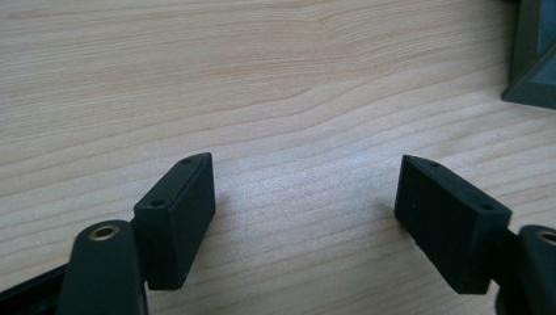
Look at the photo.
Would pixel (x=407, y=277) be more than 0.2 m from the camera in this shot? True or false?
false
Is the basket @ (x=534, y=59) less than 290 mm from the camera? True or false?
true
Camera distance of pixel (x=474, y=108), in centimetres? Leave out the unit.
13.3
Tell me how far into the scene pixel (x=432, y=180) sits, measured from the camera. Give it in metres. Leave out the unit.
0.077
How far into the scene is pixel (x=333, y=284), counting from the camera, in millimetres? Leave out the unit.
97
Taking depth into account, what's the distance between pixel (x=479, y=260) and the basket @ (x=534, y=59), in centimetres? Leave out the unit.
10.5
